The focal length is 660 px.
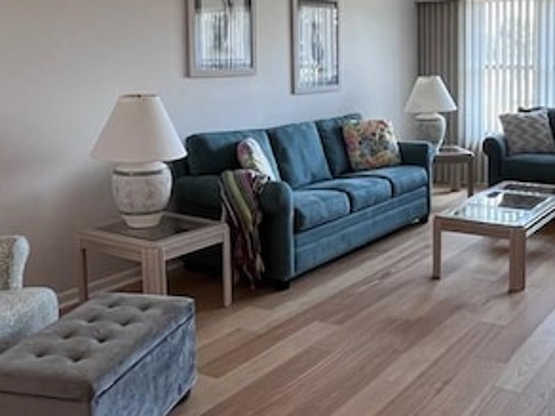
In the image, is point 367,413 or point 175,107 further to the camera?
point 175,107

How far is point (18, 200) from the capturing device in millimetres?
3763

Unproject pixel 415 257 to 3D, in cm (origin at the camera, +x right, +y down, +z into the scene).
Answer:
(96, 34, 454)

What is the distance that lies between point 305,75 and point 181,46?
1341 millimetres

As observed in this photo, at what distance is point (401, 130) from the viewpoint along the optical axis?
698 centimetres

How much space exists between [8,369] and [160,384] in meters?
0.52

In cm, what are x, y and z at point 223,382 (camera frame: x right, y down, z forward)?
(-21, 72, 298)

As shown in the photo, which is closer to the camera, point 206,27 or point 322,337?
point 322,337

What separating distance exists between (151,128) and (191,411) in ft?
4.69

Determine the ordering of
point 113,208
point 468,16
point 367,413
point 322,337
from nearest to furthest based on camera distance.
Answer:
point 367,413 → point 322,337 → point 113,208 → point 468,16

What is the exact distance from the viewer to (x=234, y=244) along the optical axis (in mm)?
4036

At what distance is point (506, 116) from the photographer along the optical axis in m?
5.72

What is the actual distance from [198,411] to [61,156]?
71.5 inches

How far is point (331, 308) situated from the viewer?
373cm

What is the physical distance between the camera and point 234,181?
13.0 feet

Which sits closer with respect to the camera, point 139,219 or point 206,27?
point 139,219

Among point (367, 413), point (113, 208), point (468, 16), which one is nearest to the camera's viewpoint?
point (367, 413)

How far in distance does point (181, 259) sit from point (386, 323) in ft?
5.47

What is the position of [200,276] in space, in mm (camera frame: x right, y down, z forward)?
(-471, 420, 4464)

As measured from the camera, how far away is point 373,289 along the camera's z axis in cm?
397

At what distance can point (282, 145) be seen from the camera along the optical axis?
481 cm

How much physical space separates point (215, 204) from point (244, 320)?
2.58 feet

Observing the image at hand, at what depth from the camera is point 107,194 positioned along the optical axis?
4.23m
